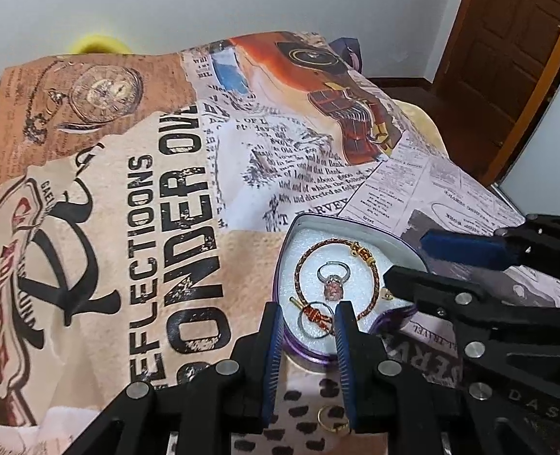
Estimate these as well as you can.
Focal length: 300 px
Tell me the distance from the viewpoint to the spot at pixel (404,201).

It's about 0.253 metres away.

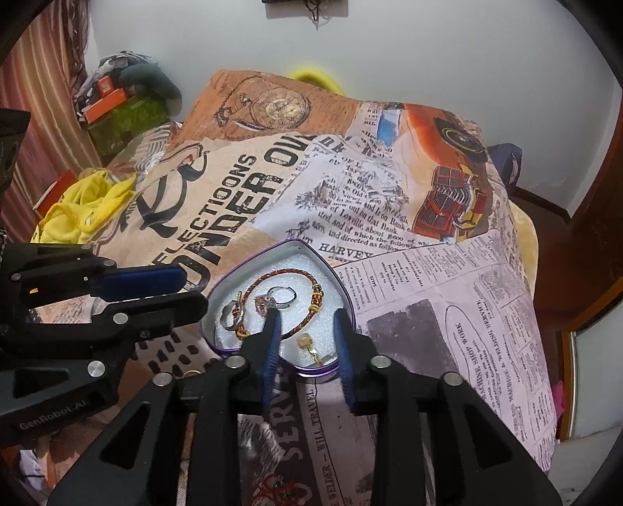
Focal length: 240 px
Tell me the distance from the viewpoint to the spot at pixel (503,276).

It's about 0.189 metres away.

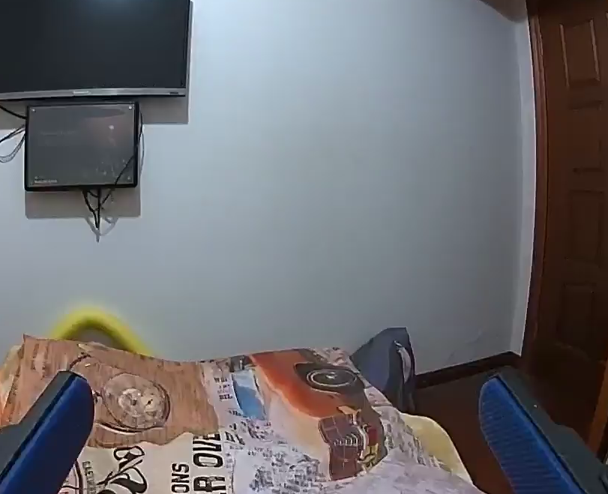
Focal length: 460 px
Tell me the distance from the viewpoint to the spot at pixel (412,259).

It's about 1.995 metres away.

